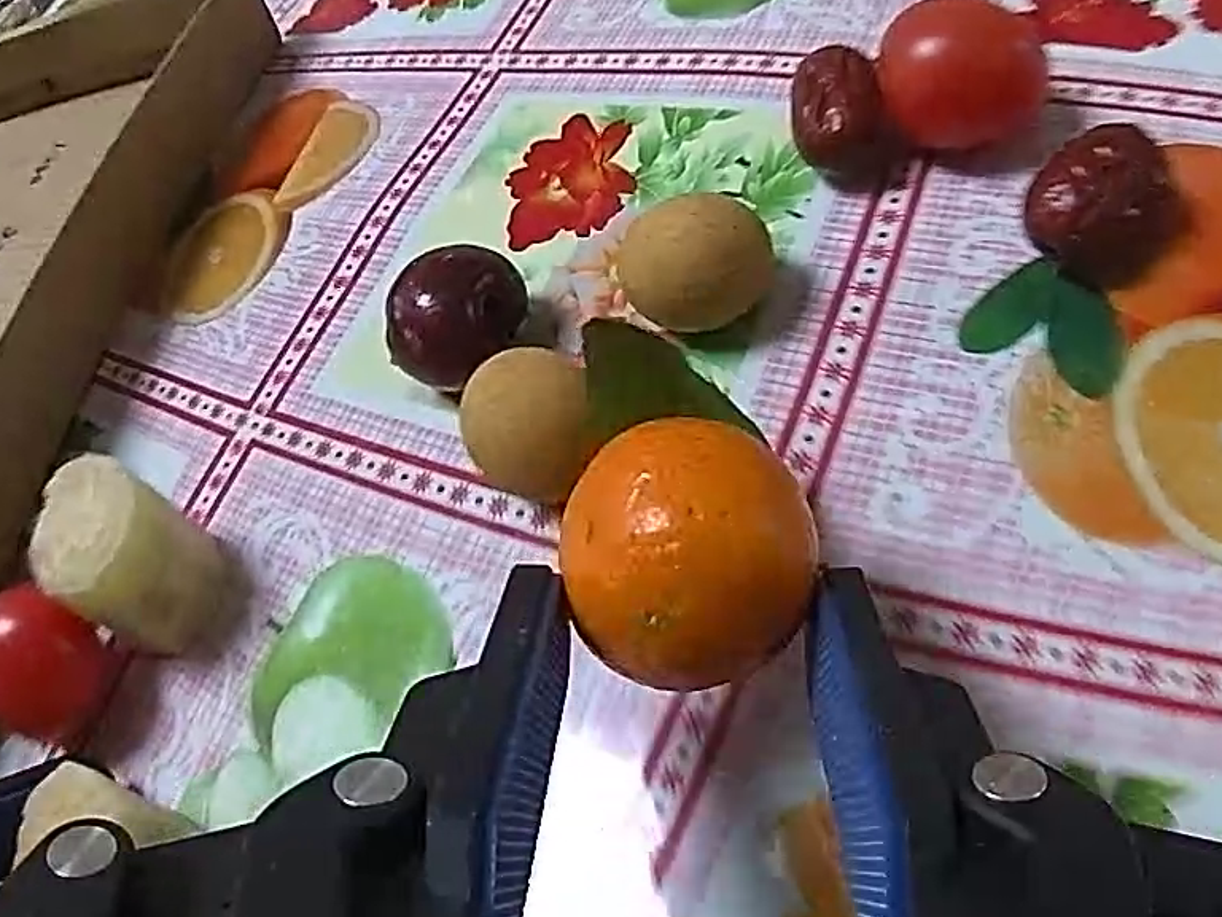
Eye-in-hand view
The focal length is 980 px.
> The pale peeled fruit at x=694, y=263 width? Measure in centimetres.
2.8
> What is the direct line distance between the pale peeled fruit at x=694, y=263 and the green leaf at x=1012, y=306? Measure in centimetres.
5.7
